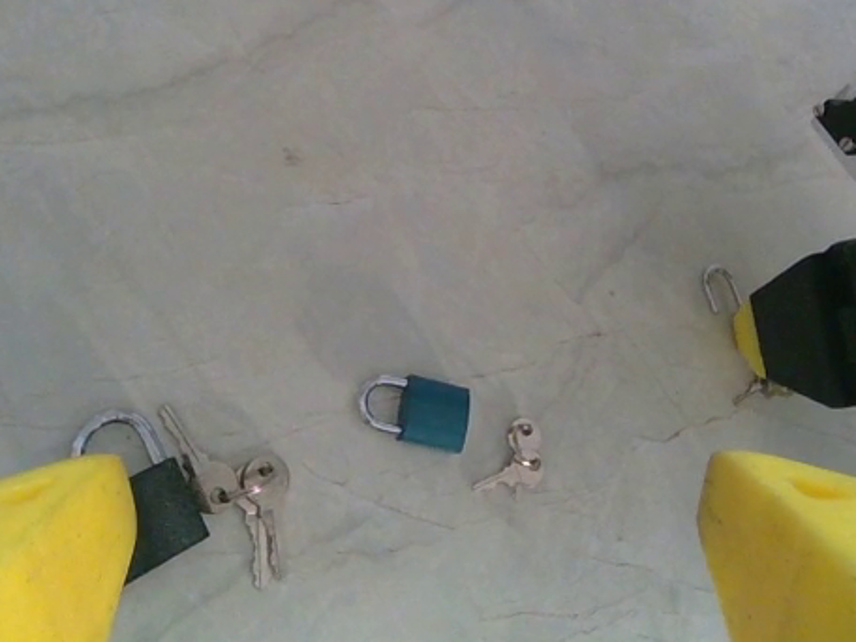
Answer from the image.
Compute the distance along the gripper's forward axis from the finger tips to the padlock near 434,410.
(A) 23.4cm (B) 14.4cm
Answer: (B) 14.4cm
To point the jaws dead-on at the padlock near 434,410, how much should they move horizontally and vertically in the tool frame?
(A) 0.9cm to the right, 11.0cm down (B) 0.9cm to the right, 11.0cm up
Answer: (A) 0.9cm to the right, 11.0cm down
